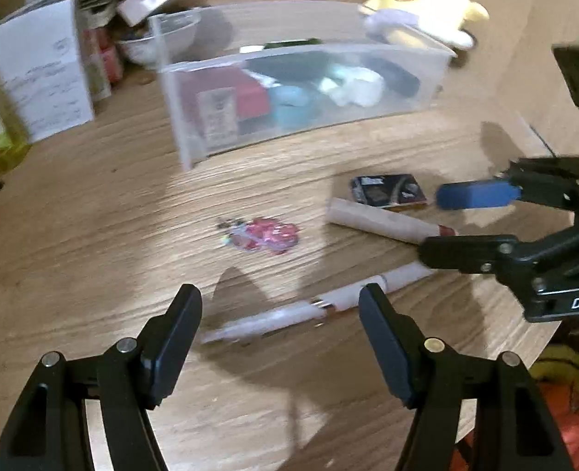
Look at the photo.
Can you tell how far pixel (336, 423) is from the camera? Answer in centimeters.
Looks like 10.9 cm.
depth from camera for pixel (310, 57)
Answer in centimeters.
About 15.3 cm.
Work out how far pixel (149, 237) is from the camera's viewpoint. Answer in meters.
The camera is 0.154 m from pixel (149, 237).
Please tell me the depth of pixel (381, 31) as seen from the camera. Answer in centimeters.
30.9 cm, roughly.
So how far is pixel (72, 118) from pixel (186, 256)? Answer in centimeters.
Estimated: 21.1 cm.
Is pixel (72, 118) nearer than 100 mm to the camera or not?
No
